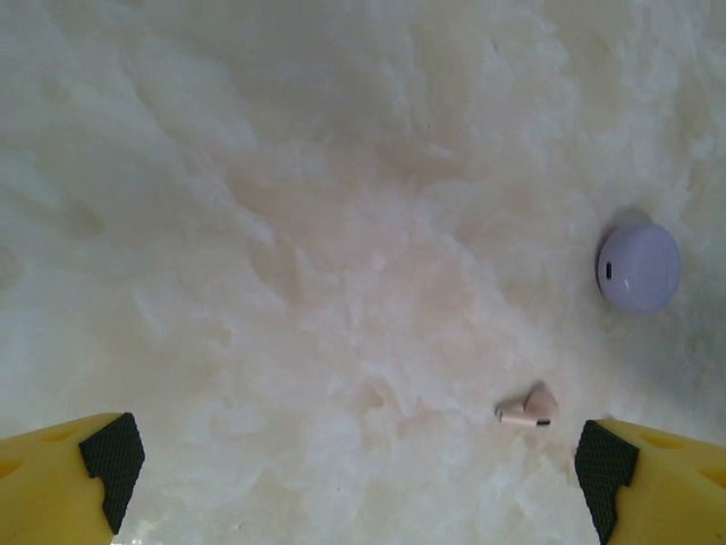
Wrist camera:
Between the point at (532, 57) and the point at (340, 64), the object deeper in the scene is the point at (532, 57).
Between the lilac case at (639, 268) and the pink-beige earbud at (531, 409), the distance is 9.1 centimetres.
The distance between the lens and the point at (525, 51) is 20.9 centimetres.
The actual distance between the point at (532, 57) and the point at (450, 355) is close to 14.6 centimetres.
